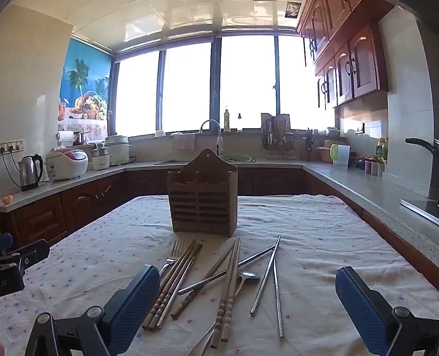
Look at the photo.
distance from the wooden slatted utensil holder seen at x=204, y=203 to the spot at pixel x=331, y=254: 279 mm.
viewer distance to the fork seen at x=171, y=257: 364 mm.
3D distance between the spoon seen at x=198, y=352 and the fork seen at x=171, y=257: 216 mm.
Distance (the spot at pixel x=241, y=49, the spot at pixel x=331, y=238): 2333 mm.
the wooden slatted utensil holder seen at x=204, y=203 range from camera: 453 mm.
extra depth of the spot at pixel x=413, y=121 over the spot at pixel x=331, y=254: 238 mm.
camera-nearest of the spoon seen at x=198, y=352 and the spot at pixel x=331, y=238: The spoon seen at x=198, y=352.
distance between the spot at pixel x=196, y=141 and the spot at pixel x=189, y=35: 1367 mm.
